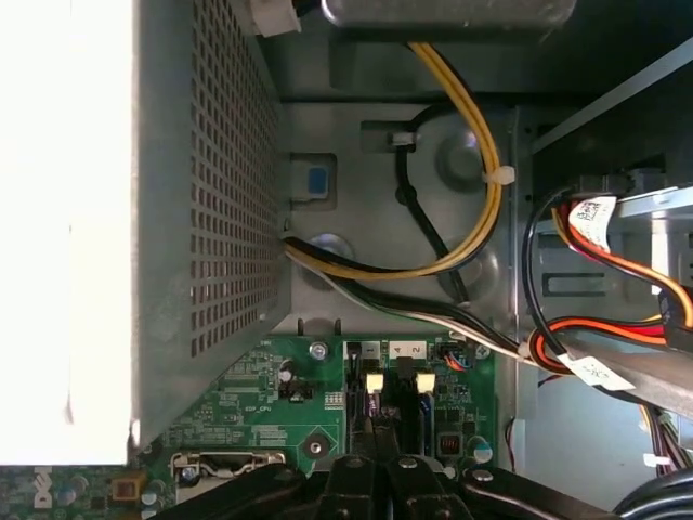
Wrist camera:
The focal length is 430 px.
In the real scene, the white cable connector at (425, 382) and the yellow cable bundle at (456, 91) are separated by 10.9 centimetres, point to point.
